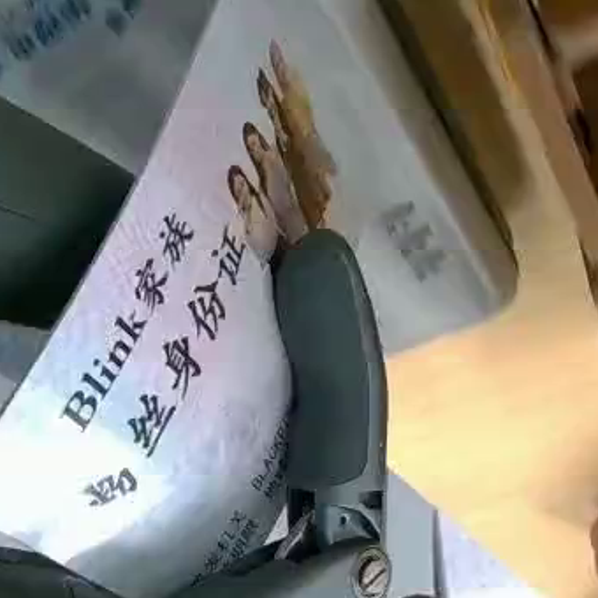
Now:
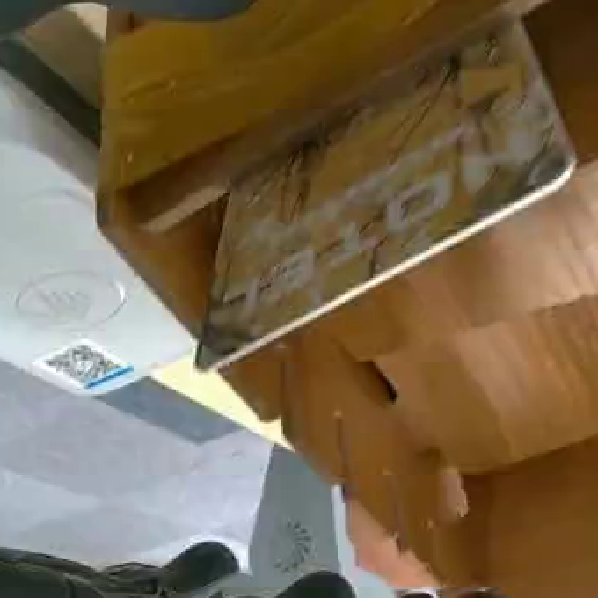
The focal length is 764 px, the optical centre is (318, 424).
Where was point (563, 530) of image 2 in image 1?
out of view
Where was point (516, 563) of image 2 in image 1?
out of view
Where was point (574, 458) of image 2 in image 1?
out of view
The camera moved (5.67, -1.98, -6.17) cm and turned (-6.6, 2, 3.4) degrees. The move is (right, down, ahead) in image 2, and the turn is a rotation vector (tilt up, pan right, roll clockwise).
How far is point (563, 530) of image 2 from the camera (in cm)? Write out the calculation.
Match in image 1: out of view, so can't triangulate
Depth ~ 23.1 cm
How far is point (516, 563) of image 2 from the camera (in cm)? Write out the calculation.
Match in image 1: out of view, so can't triangulate
Depth ~ 23.6 cm
